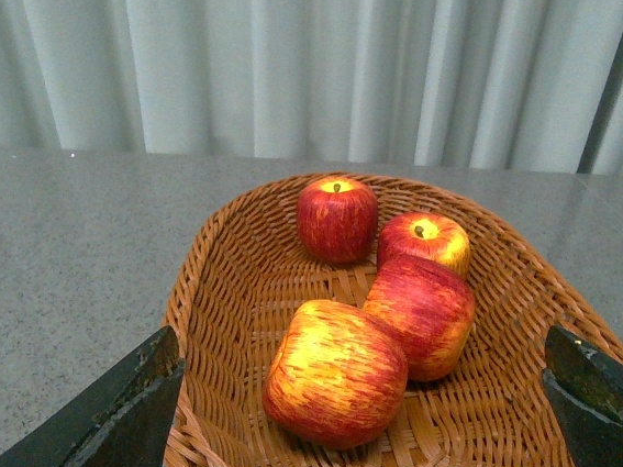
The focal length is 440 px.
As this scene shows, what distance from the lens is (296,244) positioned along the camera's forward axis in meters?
0.40

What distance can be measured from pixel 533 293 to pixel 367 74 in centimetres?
40.9

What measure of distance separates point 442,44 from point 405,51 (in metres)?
0.06

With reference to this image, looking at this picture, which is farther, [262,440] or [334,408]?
[262,440]

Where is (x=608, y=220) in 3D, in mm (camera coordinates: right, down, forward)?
(347, -15, 505)

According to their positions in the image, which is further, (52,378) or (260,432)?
(52,378)

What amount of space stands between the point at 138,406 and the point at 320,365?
12.5 cm

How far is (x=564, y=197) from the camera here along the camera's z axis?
0.56 meters

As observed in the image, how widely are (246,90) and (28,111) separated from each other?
352mm

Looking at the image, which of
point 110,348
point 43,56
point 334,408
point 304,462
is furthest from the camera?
point 43,56

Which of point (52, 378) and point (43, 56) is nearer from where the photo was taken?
point (52, 378)

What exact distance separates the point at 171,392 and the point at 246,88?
0.60m

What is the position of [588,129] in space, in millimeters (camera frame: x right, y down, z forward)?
(394, -149, 617)

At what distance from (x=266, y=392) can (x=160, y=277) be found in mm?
209

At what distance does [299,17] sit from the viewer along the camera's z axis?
1.894ft

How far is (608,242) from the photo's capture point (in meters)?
0.46

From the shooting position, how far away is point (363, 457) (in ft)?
0.73

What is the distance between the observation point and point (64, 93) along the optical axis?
631mm

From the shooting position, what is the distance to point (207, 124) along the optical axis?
67.3 centimetres

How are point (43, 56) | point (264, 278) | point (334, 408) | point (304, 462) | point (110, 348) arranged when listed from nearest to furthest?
point (334, 408)
point (304, 462)
point (110, 348)
point (264, 278)
point (43, 56)

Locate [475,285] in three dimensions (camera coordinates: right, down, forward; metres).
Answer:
(0.125, 0.039, 0.333)

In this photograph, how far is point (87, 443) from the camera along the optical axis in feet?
0.21

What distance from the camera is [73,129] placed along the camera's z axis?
2.160 feet
